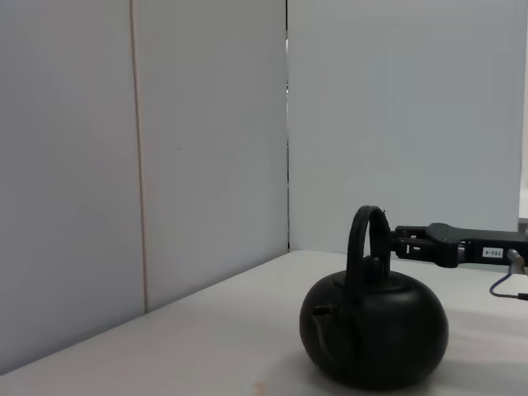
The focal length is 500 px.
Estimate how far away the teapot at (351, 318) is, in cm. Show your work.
Physical size ≈ 11.7 cm
Endpoints: (304, 348), (415, 279)
Size in pixels = √((415 − 304)² + (348 − 279)²) = 131 px
Distance = focal length × physical size / size in pixels = 500 × 11.7 / 131 = 44.7 cm
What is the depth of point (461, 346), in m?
0.53
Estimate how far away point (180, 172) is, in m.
0.69
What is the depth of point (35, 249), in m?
0.52
